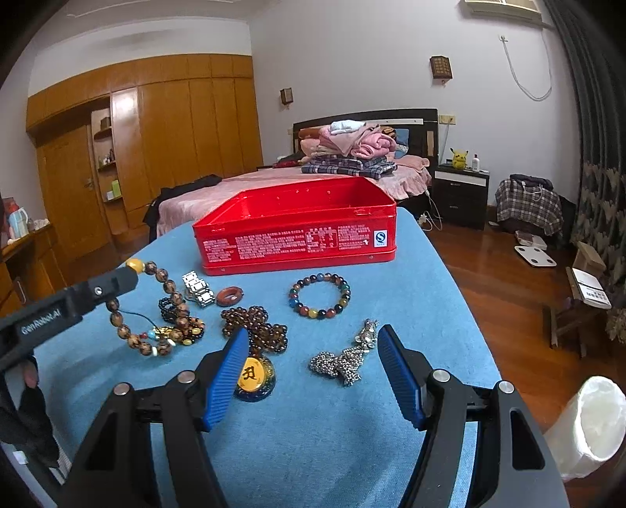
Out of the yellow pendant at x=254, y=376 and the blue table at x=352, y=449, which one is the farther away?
yellow pendant
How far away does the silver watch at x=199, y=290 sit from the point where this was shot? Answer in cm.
23.4
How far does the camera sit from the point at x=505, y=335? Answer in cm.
70.7
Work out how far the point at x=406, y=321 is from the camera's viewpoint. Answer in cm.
18.4
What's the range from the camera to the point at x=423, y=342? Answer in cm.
16.0
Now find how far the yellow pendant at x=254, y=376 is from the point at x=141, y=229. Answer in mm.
3319
